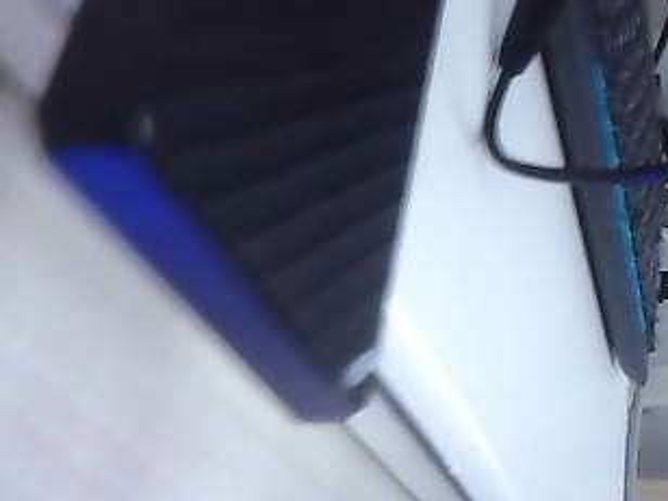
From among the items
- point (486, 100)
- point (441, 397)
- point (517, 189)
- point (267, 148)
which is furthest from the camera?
point (517, 189)

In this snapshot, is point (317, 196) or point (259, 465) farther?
point (259, 465)

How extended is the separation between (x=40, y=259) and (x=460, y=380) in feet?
0.39

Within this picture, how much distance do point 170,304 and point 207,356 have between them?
0.02m

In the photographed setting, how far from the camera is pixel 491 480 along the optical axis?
0.30m

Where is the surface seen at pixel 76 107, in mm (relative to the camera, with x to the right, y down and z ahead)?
(-28, -15, 108)

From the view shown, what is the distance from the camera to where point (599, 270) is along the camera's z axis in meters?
0.46

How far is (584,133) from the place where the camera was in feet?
1.28

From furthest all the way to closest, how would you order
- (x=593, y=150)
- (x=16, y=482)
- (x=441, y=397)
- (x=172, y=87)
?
(x=593, y=150) > (x=441, y=397) > (x=16, y=482) > (x=172, y=87)

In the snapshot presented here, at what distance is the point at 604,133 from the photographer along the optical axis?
1.297ft

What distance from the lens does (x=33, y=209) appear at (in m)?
0.20

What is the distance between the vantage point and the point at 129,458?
221 millimetres

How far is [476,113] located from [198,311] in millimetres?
171

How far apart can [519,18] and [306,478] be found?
0.16 m

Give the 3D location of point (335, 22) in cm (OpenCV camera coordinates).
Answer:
(0.0, -3.5, 15.5)

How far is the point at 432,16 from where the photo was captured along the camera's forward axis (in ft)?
0.66

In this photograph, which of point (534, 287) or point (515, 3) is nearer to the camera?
point (515, 3)

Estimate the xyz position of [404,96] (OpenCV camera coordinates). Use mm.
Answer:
(13, -29, 184)

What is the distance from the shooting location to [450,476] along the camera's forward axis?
327 millimetres

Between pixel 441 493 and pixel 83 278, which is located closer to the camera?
pixel 83 278

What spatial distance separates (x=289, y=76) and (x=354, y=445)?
0.22m

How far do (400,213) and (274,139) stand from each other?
0.05 m

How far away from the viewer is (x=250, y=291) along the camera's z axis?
0.13 m
